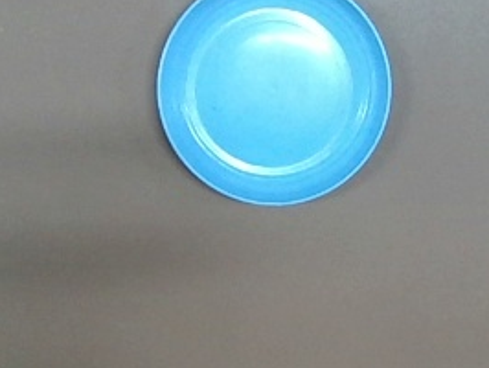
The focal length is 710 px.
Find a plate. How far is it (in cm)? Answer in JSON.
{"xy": [272, 80], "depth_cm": 61.1}
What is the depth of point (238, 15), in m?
0.599
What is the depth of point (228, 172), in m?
0.619
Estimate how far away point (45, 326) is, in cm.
65.1
